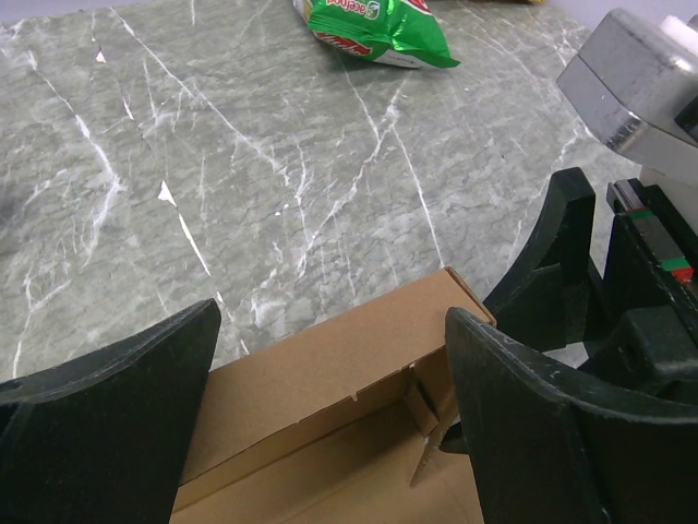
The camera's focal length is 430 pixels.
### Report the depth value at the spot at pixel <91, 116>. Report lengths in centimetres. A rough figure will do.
37 centimeters

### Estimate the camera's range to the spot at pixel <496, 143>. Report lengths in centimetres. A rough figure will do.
43 centimeters

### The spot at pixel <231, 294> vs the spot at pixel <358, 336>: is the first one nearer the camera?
no

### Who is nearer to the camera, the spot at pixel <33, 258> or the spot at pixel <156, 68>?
the spot at pixel <33, 258>

